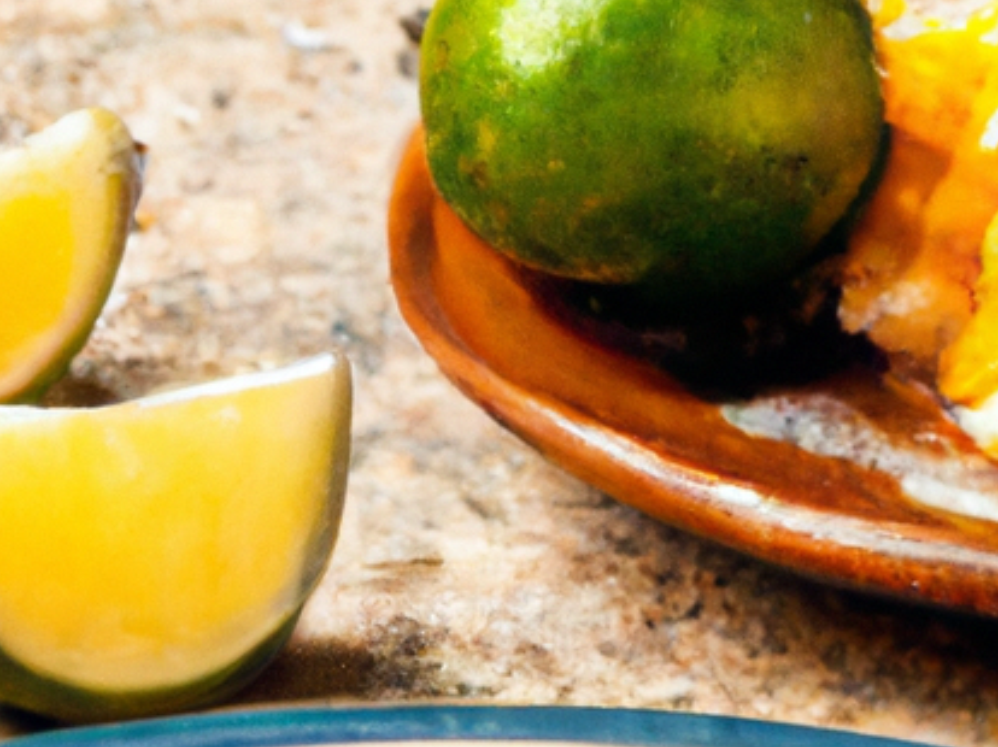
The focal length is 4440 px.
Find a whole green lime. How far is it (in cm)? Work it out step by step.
Position in the image: (649, 87)
Endpoints: (423, 54), (881, 128)
Size in the image = √((881 - 423)² + (128 - 54)²) = 464 px
Real size ≈ 5.5 cm
Distance = focal length × real size / size in the image = 4440 × 5.5 / 464 = 52.6 cm
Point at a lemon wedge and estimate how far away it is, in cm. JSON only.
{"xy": [107, 538], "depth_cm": 50.1}
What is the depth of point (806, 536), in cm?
50.8
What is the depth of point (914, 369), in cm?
54.3
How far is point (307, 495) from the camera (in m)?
0.511
